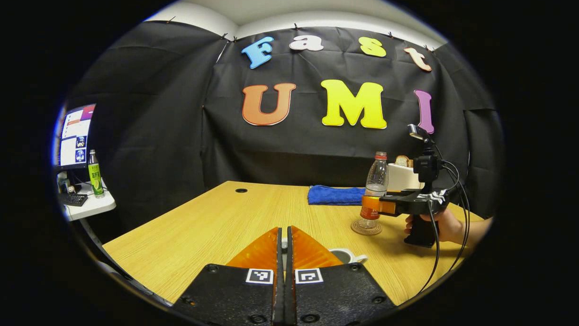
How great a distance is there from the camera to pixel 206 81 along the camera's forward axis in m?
0.737

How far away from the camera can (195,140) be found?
0.739 meters

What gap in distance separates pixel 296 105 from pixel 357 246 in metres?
0.731

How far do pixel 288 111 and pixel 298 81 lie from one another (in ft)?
0.739

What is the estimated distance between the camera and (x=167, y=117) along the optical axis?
0.557m

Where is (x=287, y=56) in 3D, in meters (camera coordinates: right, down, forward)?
(-0.007, -0.781, 0.737)

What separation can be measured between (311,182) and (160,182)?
787mm

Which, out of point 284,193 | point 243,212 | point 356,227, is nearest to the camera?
point 356,227

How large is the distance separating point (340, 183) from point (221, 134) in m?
0.714

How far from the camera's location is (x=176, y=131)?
62.0 centimetres

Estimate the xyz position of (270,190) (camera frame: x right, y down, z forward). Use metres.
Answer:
(-0.084, 0.136, 0.646)

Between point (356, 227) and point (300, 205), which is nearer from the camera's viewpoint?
point (356, 227)

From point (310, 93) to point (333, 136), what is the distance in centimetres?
29.1

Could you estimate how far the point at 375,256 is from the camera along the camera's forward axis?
0.204 metres

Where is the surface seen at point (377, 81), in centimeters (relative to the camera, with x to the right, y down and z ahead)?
(49.6, -51.8, 61.3)

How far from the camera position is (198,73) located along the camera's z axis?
65.9 centimetres

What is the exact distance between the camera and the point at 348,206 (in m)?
0.472

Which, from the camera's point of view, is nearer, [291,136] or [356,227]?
[356,227]

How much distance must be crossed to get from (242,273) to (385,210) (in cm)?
28.1

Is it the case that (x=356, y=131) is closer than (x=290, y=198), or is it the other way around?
(x=290, y=198)

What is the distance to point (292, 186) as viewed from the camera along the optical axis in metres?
0.716

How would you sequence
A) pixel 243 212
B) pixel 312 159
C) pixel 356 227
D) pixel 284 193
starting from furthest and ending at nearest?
pixel 312 159, pixel 284 193, pixel 243 212, pixel 356 227

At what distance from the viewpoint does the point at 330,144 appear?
2.294 ft
